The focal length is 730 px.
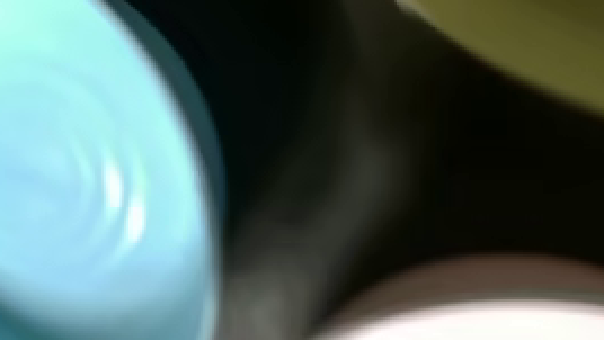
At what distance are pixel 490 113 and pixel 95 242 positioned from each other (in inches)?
3.71

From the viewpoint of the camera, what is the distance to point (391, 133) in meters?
0.16

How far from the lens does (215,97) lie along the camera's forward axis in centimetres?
16.3

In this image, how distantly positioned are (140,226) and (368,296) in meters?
0.06

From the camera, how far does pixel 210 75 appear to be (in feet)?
0.53

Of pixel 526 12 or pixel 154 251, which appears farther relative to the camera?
pixel 154 251

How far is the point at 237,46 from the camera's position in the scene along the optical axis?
15.9cm

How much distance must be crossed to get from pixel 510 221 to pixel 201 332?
0.07m

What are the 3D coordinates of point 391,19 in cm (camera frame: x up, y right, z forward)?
(3.0, 1.7, 15.3)

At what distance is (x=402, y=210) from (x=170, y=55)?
60mm

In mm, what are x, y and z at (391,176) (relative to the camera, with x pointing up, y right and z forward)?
(-1, 18, 161)

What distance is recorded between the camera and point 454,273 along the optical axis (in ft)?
0.51

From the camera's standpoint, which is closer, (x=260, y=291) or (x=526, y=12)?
(x=526, y=12)

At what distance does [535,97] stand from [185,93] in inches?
2.70

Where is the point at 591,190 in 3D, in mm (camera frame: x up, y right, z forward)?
(-4, 56, 155)

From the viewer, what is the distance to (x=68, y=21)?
0.16 metres

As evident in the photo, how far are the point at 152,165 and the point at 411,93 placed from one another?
0.06m

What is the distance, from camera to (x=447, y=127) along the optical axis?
0.514ft

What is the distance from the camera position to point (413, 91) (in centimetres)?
15.6

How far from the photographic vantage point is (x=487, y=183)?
15.8 centimetres
